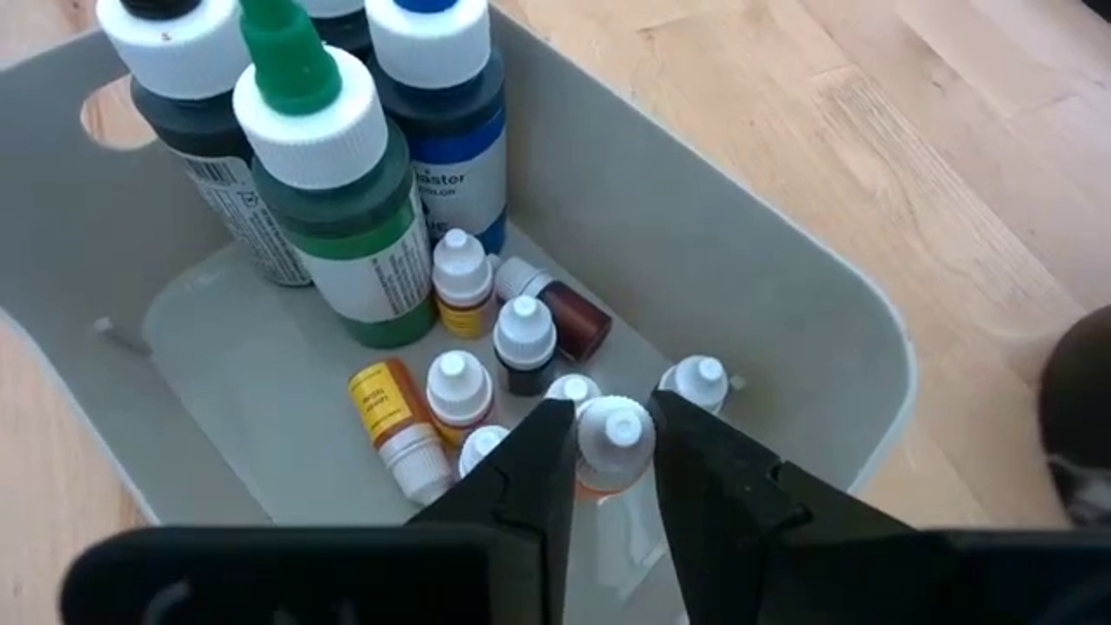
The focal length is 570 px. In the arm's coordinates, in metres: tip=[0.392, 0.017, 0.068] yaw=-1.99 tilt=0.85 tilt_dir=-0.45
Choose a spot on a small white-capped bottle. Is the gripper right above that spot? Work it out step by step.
Small white-capped bottle: pixel (611, 433)
Spot straight below the gripper: (613, 408)
Error right in the image ≈ -0.002 m
Error up in the image ≈ -0.008 m
Image right, in the arm's axes = (cos(yaw), sin(yaw)) = (cos(-1.99), sin(-1.99)) = (-0.407, -0.913)
Image up, in the arm's axes = (-sin(yaw), cos(yaw)) = (0.913, -0.407)
Move = error right * image right + error up * image up = -0.002 * (-0.407, -0.913) + (-0.008) * (0.913, -0.407) = (-0.006, 0.005) m
Target = tip + move = (0.392, 0.017) + (-0.006, 0.005) = (0.386, 0.022) m
Distance to move = sqrt((-0.006)^2 + 0.005^2) = 0.008 m
Lined up (within 0.02 m)? 0.008 < 0.02, so yes
